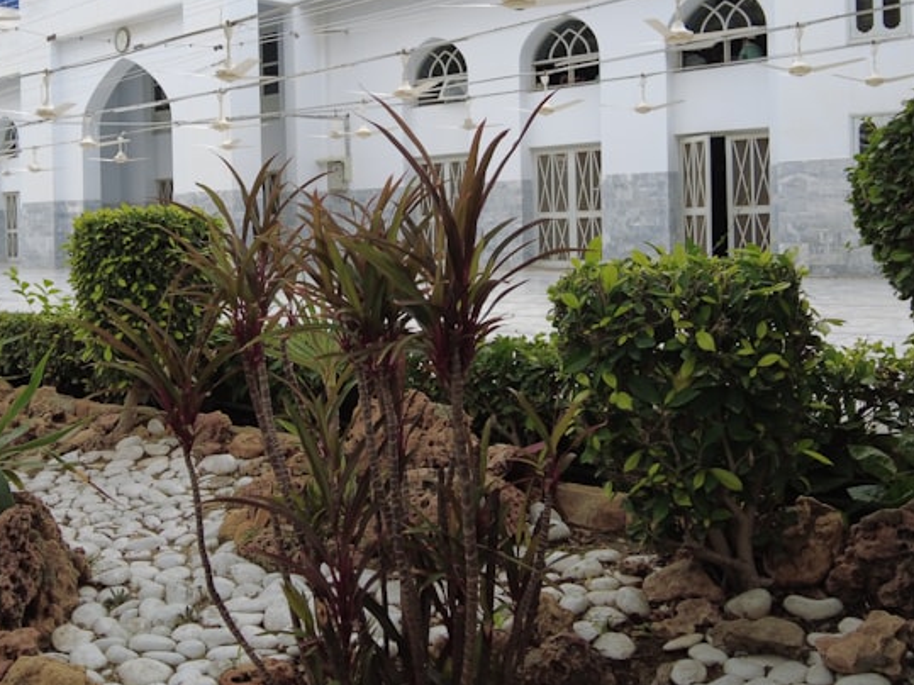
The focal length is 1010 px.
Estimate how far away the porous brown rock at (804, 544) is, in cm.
297.3
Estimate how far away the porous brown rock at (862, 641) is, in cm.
246.9
